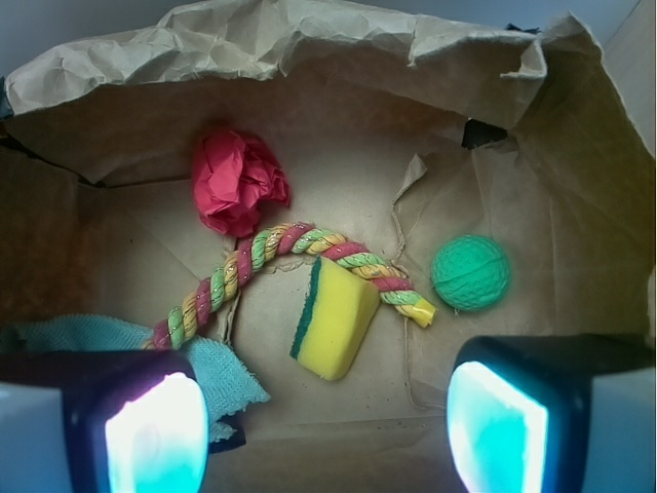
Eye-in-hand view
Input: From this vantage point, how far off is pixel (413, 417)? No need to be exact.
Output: 0.18 m.
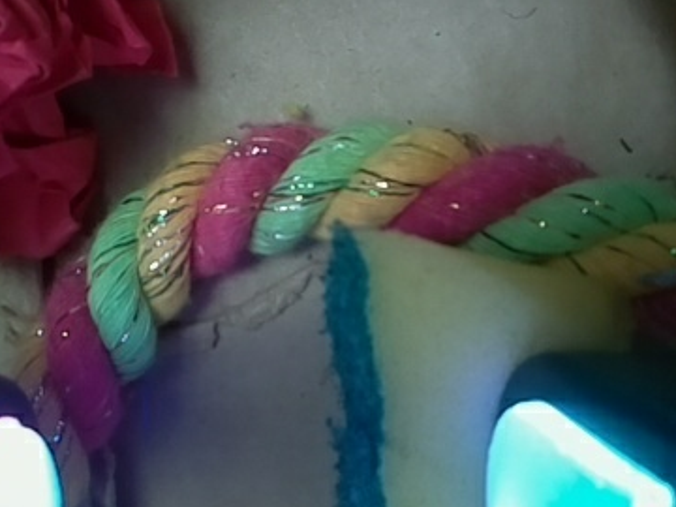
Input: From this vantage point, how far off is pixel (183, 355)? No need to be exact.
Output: 0.10 m.
